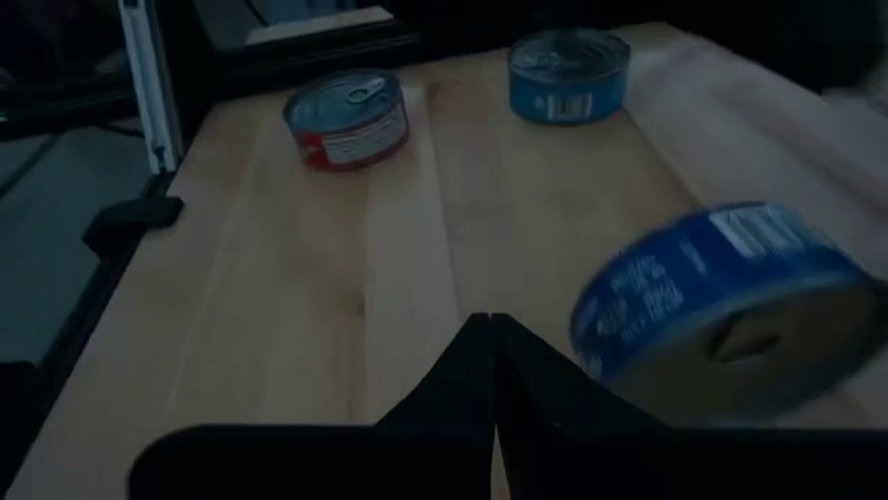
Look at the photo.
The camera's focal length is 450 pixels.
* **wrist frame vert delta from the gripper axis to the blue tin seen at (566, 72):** 6 cm up
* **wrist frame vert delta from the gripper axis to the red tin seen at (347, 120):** 3 cm up
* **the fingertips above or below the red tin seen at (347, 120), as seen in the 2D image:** below
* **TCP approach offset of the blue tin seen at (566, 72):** 22 cm
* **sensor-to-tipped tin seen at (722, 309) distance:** 10 cm
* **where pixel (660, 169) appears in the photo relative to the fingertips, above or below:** above
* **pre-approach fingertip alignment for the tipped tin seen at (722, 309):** 5 cm to the right and 1 cm up
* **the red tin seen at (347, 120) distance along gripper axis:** 21 cm
